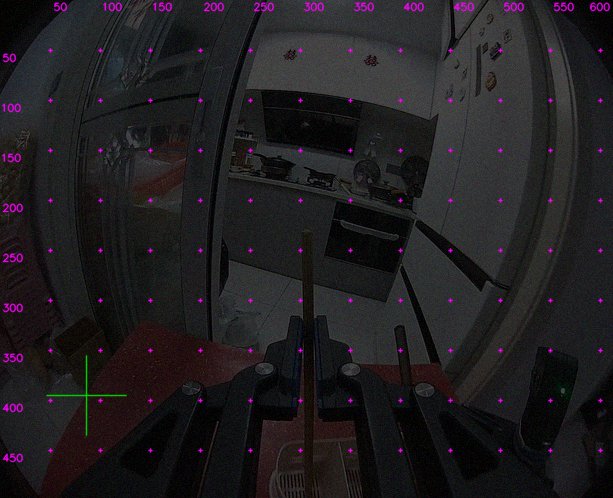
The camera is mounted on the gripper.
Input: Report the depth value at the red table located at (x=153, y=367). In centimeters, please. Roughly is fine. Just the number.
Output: 36
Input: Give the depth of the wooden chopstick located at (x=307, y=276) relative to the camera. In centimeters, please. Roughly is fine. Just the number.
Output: 12
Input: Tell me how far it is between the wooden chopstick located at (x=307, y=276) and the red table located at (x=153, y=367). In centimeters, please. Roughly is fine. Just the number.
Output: 43
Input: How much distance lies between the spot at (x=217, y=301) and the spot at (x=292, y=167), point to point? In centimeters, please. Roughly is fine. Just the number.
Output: 172
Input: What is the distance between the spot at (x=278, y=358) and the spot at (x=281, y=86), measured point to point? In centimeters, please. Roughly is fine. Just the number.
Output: 219
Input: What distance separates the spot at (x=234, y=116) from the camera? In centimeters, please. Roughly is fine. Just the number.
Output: 38
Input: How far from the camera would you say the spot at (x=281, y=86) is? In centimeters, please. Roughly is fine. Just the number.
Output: 162
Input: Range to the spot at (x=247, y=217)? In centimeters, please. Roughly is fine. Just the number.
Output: 196
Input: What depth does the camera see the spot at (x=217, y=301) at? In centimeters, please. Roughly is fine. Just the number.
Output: 54
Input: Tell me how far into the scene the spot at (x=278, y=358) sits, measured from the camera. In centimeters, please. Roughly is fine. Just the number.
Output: 9
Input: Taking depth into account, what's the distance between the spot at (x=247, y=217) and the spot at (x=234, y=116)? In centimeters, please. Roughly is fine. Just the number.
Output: 164
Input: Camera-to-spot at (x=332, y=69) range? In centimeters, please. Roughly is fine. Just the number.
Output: 149
